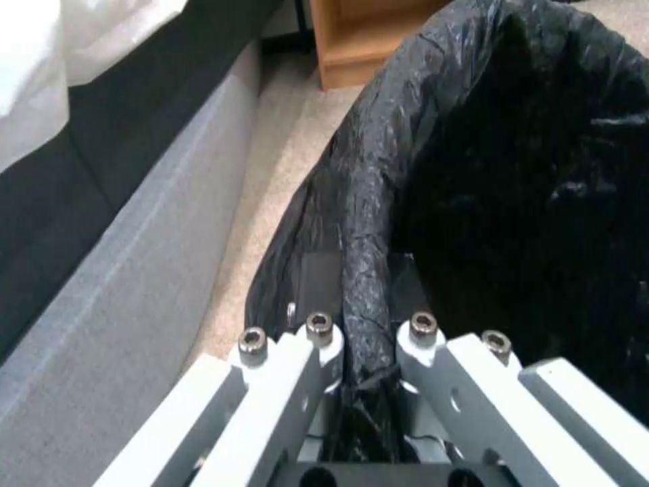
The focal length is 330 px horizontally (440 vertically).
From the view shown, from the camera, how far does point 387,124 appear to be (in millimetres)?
119

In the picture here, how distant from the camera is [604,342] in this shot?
7.36 inches

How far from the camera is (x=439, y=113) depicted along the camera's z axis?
0.131 metres

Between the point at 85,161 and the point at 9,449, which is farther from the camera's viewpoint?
the point at 85,161

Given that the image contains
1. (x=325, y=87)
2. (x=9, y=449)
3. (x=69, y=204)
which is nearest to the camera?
(x=9, y=449)

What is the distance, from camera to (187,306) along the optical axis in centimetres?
47.8

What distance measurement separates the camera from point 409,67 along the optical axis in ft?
0.419

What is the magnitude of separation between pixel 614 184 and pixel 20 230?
0.440 meters

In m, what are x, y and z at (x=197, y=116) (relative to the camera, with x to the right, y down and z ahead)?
(-0.218, -0.163, 0.555)

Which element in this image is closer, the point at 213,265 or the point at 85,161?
the point at 85,161

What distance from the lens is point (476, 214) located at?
19.5 cm

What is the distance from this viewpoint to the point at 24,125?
26.9 centimetres

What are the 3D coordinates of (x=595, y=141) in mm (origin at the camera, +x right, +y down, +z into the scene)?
(131, -38, 159)

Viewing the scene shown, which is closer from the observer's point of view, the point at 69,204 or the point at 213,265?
the point at 69,204

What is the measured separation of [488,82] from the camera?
5.68 inches

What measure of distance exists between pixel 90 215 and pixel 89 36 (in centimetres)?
14.1

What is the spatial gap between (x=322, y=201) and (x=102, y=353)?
0.333 meters

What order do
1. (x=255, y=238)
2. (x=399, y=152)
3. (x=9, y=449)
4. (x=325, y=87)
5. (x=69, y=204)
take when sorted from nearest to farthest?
(x=399, y=152) < (x=9, y=449) < (x=69, y=204) < (x=255, y=238) < (x=325, y=87)

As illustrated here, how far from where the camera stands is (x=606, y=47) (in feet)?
0.451

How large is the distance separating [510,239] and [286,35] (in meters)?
1.200

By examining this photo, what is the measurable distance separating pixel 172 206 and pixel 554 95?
1.433 feet

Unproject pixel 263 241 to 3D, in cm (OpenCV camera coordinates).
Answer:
(-11.8, -0.5, 61.6)

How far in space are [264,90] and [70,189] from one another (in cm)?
77.5
